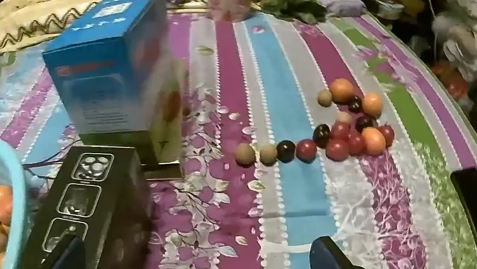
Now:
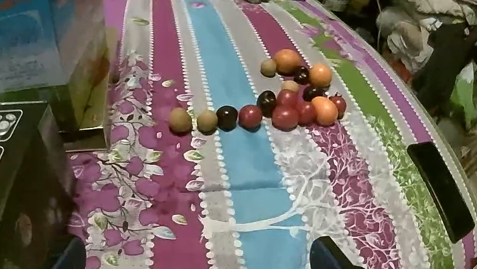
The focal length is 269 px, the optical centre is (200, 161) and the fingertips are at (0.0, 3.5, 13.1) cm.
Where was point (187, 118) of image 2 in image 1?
[251, 152]
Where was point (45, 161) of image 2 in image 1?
[133, 197]
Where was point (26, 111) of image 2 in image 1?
[117, 155]
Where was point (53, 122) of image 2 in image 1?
[138, 162]
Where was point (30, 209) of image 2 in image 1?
[122, 234]
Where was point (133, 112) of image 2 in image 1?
[205, 146]
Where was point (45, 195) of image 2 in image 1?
[133, 222]
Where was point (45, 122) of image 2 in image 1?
[133, 164]
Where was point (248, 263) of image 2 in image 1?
out of view
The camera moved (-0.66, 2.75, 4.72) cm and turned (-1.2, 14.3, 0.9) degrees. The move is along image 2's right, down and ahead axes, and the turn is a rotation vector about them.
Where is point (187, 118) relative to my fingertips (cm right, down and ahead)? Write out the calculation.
In image 1: (251, 152)
Lens distortion: small
With the camera's turn undone = (251, 152) rotated by (1.2, -14.3, -0.9) degrees = (183, 146)
Disparity in y = 146 - 118 = 28 px
Pixels from centre = 146 - 161 = -15 px
Depth = (focal length × move down - pixels from centre × move ahead) / disparity = (269 × 2.75 - (-15) × 4.72) / 28 = (739.75 - (-70.8)) / 28 = 810.55 / 28 = 28.9 cm
Right of the camera = (x - centre x) × depth / focal length = (187 - 200) × 28.9 / 269 = -1.4 cm
Down from the camera = (y - centre y) × depth / focal length = (118 - 161) × 28.9 / 269 = -4.6 cm
Offset = (right, down, depth) - fingertips = (-1.4, -4.6, 28.9) - (0.0, 3.5, 13.1) = (-1.4, -8.1, 15.8) cm
Between the fingers? no
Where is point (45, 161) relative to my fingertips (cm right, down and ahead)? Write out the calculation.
In image 1: (133, 197)
Lens distortion: large, but it has little effect on this depth
With the camera's turn undone = (133, 197) rotated by (1.2, -14.3, -0.9) degrees = (56, 196)
Disparity in y = 196 - 161 = 35 px
Pixels from centre = 196 - 161 = 35 px
Depth = (focal length × move down - pixels from centre × move ahead) / disparity = (269 × 2.75 - 35 × 4.72) / 35 = (739.75 - 165.2) / 35 = 574.55 / 35 = 16.4 cm
Right of the camera ≈ -10.8 cm
Down from the camera ≈ 0.0 cm
Offset = (right, down, depth) - fingertips = (-10.8, 0.0, 16.4) - (0.0, 3.5, 13.1) = (-10.8, -3.5, 3.3) cm
Between the fingers? no
